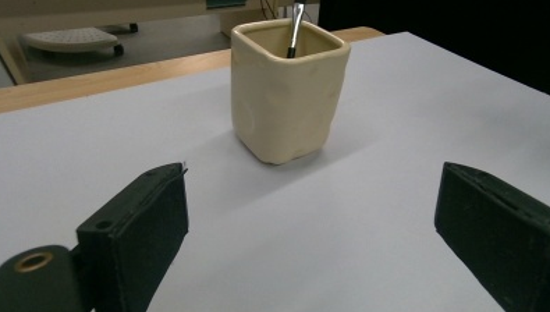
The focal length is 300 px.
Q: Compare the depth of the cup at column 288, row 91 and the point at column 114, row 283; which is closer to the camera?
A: The point at column 114, row 283
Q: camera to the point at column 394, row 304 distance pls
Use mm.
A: 199 mm
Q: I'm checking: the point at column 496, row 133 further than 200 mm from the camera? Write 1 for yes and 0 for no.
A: 1
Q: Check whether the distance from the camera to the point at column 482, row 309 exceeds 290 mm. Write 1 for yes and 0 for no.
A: 0
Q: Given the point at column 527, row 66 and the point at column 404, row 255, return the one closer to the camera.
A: The point at column 404, row 255
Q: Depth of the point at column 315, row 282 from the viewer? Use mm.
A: 205 mm
